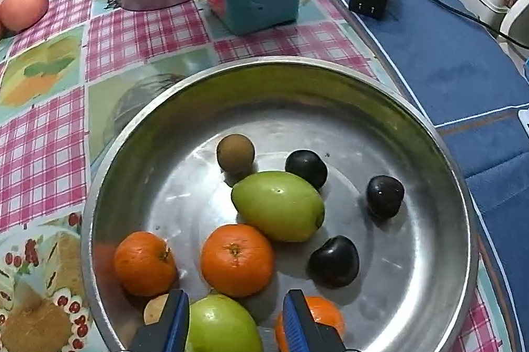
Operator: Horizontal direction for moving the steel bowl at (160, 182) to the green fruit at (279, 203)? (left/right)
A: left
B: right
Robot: B
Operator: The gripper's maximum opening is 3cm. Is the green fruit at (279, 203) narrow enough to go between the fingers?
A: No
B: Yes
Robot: A
